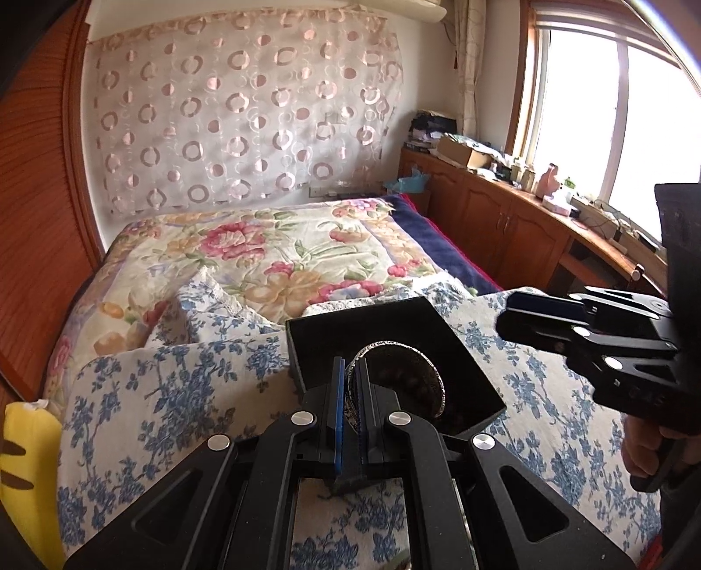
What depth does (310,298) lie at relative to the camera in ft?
2.382

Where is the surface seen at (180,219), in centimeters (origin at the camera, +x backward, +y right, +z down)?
(-104.6, -79.8, -37.3)

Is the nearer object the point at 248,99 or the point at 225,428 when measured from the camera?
the point at 225,428

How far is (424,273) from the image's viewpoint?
0.897 meters

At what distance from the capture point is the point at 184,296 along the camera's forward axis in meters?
0.608

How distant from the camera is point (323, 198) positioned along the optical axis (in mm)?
2013

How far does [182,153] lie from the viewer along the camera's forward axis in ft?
4.509

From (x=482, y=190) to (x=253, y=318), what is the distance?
1.430 m

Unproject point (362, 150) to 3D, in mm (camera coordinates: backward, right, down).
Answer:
(-1843, 98, -1129)

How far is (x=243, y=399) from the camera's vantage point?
0.677 feet

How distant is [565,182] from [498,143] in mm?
655

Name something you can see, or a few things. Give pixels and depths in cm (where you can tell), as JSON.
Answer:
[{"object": "silver bangle", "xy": [432, 368]}, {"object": "blue-flowered cloth", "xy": [175, 395], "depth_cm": 19.5}, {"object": "open black box", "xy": [333, 342], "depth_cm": 22.4}, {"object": "floral quilt", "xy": [246, 246], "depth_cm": 94.3}]

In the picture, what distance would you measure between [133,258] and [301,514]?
1.032m

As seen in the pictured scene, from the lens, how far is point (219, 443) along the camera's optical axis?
0.065 meters

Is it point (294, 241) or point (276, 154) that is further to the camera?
point (276, 154)

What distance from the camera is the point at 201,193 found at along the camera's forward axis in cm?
161.1

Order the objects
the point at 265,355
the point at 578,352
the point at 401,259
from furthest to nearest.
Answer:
1. the point at 401,259
2. the point at 265,355
3. the point at 578,352

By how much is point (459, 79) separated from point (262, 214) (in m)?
1.831
